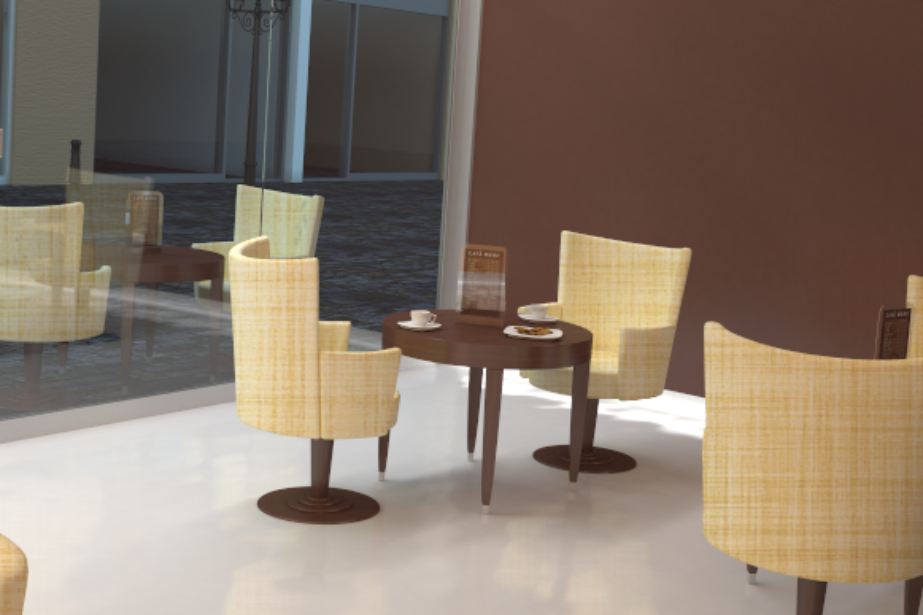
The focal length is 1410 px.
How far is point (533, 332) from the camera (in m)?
5.688
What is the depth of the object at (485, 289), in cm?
587.3
